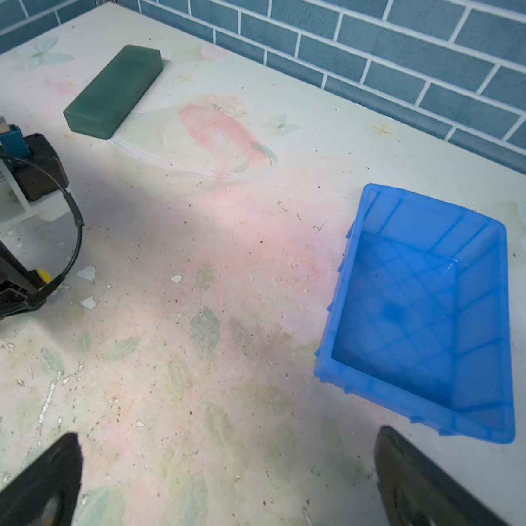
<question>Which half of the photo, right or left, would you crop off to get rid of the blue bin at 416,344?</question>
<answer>right</answer>
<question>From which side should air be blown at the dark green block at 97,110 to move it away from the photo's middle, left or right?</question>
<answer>right</answer>
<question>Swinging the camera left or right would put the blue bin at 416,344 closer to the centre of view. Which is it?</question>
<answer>right</answer>
